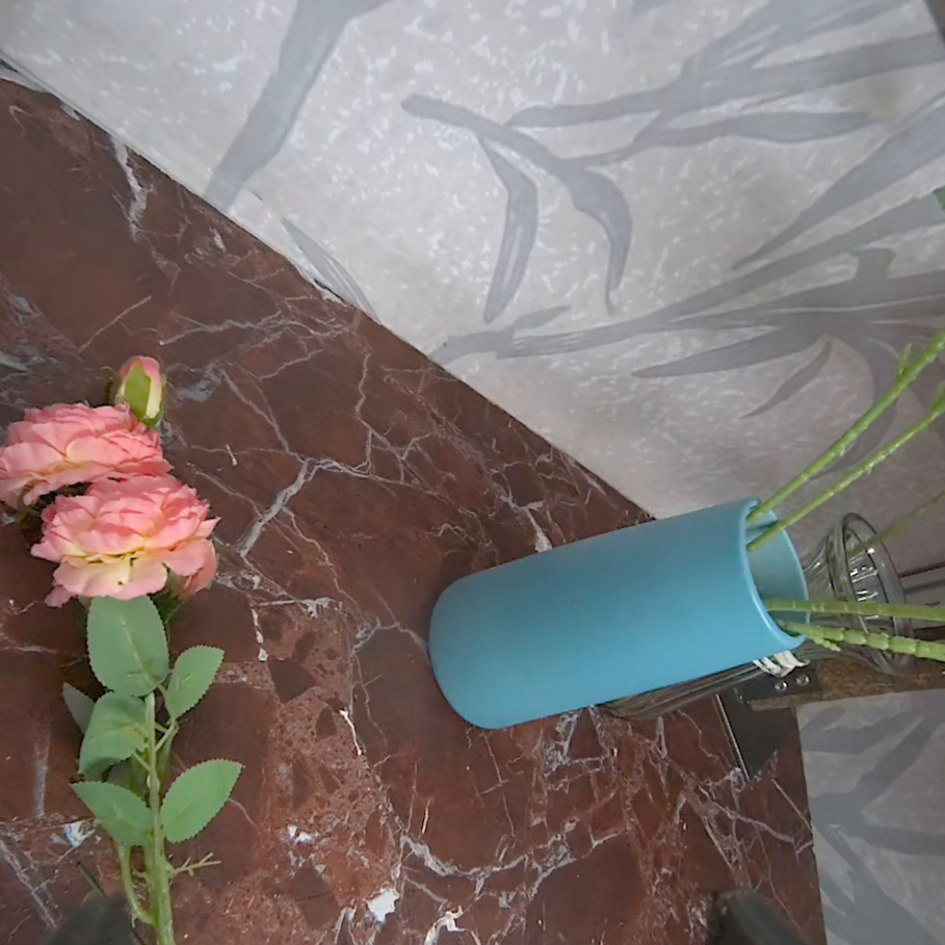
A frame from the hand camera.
> Which is the shorter object by length in real life, the blue vase or the pink flower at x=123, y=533?
the pink flower
> From the viewpoint of the camera, is the pink flower to the right or left of the blue vase?
left
